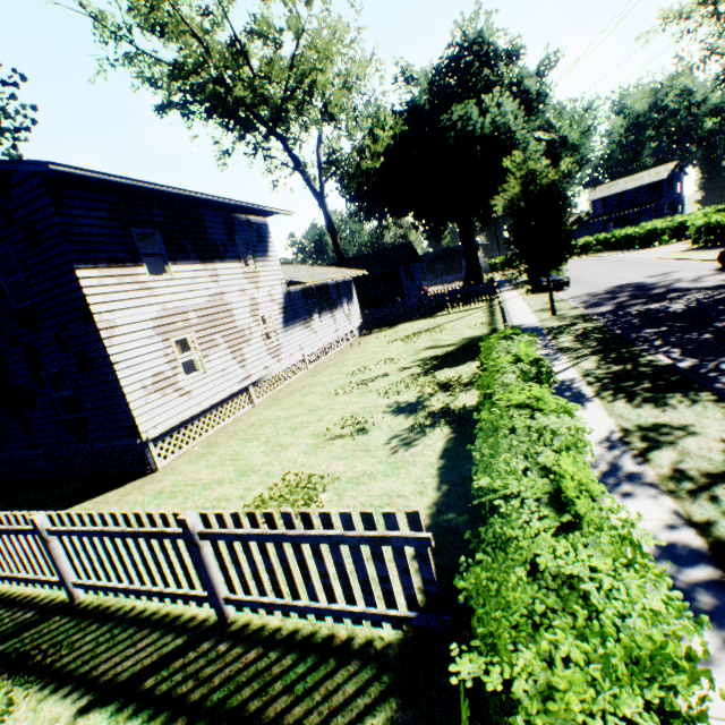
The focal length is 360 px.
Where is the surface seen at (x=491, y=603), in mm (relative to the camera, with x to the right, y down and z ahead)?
(792, 1482, 2232)

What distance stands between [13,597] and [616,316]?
19903 mm

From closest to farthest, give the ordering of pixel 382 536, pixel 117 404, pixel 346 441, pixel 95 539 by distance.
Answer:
pixel 382 536
pixel 95 539
pixel 346 441
pixel 117 404

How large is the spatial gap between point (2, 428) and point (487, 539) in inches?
651

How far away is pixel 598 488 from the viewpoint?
314cm

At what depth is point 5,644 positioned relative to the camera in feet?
17.8

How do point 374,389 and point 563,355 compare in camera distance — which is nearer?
point 563,355

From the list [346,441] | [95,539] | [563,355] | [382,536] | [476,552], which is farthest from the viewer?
[563,355]

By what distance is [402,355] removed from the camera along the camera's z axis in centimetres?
1786

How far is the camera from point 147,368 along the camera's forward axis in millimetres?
10875

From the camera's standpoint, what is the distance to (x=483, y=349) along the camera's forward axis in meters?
9.02

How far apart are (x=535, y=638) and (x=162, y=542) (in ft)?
15.5

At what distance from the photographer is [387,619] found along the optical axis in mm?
3971

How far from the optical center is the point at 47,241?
9.45 meters

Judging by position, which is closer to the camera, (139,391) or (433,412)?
(433,412)

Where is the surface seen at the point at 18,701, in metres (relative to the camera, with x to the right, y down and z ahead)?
(-4.20, 4.14, 4.43)

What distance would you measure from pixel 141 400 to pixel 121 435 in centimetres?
126

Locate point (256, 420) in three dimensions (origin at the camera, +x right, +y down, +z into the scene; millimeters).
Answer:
(-3860, 2126, 13211)

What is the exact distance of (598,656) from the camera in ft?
5.73

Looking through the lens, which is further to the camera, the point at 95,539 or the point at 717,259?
the point at 717,259

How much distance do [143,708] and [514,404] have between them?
5.92m

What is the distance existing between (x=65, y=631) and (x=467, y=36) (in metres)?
54.0

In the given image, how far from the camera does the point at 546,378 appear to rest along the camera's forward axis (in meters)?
5.69
